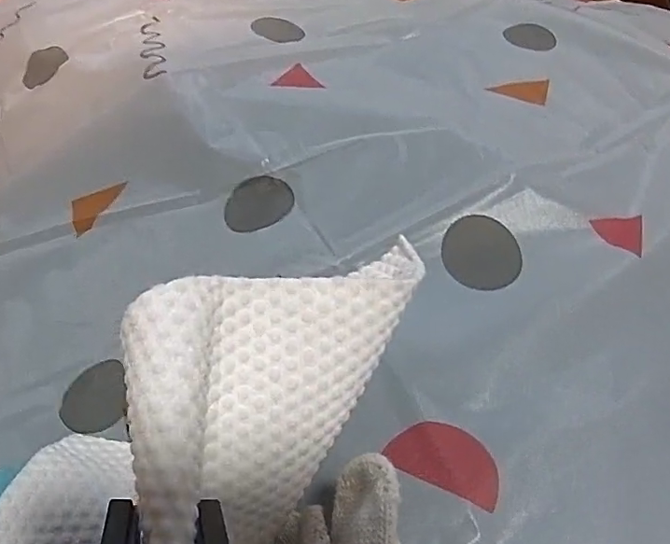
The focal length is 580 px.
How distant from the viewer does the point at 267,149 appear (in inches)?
9.94

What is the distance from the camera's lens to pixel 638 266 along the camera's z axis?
20.0 centimetres

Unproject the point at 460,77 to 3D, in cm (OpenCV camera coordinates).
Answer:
(6.9, -9.9, 28.1)

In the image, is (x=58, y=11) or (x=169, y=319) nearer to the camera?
(x=169, y=319)

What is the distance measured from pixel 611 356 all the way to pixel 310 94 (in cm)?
18.0

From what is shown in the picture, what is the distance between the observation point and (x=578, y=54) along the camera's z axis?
0.287 metres

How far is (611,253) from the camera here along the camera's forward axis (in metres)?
0.205

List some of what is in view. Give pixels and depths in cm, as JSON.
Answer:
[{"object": "grey knitted glove", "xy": [362, 543], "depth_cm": 13.0}, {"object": "white dimpled cloth", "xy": [259, 375], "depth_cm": 11.8}, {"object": "patterned tablecloth", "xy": [362, 132], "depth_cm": 25.6}]

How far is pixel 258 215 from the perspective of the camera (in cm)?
23.5

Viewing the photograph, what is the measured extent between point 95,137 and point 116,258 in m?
0.074

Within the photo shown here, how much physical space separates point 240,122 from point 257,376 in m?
0.172

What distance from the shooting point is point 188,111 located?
0.259 m

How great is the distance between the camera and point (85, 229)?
24.6 cm

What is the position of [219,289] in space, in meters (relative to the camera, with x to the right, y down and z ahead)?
(-0.024, 0.004, 0.120)

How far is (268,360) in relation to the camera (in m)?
0.119

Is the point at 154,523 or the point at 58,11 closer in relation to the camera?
the point at 154,523

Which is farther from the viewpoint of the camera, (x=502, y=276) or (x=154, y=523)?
(x=502, y=276)

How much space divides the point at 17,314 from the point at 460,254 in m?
0.187
